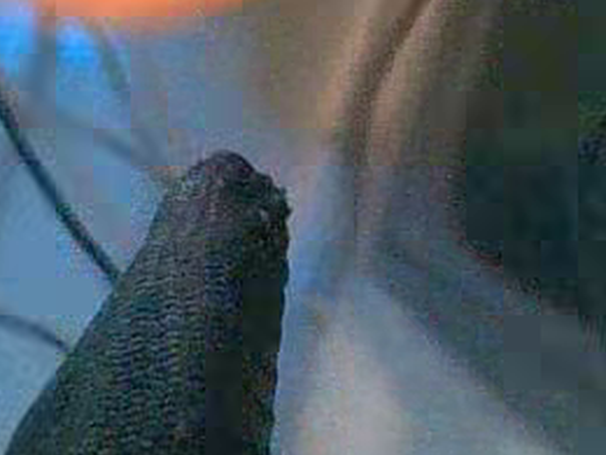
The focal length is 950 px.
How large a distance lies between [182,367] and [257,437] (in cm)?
1.2

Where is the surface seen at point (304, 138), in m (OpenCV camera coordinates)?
(0.001, -0.052, 0.553)

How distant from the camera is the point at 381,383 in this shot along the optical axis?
418 millimetres

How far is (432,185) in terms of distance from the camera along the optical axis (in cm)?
44.4

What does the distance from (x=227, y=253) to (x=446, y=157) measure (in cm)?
37.5

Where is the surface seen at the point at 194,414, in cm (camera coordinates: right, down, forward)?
(-0.8, 1.3, 6.8)

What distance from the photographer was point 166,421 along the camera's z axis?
0.067m

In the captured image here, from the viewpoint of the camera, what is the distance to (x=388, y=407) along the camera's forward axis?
399mm

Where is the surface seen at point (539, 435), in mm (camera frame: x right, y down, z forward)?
(65, 57, 262)

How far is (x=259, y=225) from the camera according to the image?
8.7 cm

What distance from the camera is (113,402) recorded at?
68 mm

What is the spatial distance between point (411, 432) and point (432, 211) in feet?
0.364

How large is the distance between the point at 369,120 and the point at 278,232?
45.6 centimetres

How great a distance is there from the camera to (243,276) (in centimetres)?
8.1

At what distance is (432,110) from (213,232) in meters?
0.397

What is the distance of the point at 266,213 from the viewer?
0.090m

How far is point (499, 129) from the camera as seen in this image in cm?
45.4
